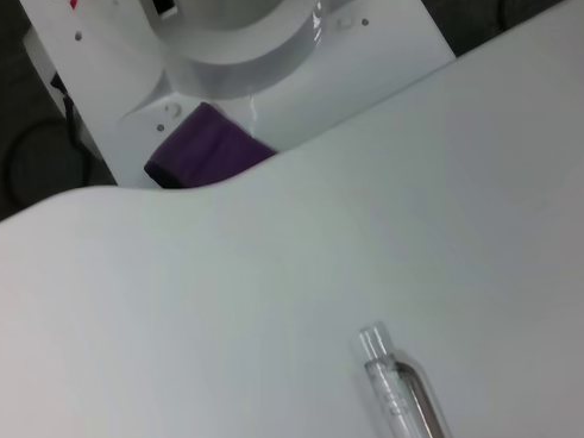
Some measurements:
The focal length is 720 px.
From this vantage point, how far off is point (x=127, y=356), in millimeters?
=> Around 249 millimeters.
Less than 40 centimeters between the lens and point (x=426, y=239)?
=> Yes.
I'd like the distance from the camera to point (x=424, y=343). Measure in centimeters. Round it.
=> Around 25 centimeters.
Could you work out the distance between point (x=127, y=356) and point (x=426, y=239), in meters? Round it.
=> Around 0.11 meters.
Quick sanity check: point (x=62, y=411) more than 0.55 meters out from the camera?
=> No.
